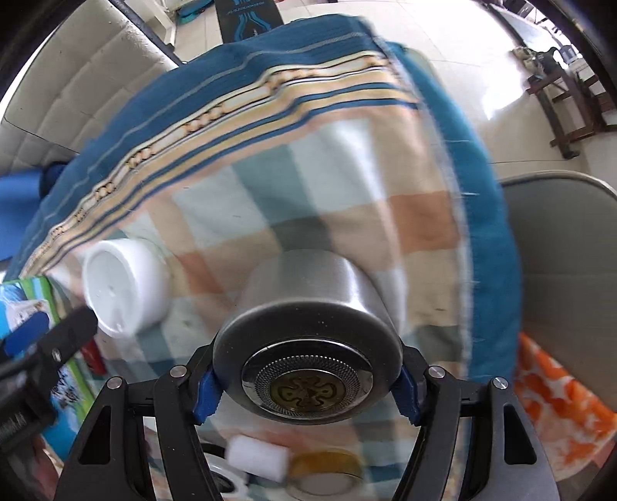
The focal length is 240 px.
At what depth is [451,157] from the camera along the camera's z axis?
12.1 cm

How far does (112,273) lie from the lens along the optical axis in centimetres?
13.5

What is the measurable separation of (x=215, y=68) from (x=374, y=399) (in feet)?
0.648

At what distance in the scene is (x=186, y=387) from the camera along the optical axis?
0.067 m

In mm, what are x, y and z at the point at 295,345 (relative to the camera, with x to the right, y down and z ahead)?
(-4, 25, 68)

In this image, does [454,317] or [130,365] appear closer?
[454,317]

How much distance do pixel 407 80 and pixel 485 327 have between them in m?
0.182

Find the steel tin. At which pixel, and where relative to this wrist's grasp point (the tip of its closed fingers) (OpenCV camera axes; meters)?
[308, 331], offset (-0.001, -0.016, -0.060)

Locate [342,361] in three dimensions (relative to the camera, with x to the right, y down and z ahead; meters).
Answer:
(0.011, 0.032, 0.070)

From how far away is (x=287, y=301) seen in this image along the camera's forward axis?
0.068m

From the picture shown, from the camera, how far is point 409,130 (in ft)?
0.372

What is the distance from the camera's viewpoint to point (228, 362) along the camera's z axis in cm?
7.4

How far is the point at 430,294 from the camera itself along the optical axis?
13.4 centimetres

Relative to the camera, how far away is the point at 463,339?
0.448ft

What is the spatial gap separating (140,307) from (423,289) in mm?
192

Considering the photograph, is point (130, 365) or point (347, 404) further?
point (130, 365)

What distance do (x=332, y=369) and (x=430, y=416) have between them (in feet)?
0.117

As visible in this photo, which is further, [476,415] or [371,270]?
[371,270]
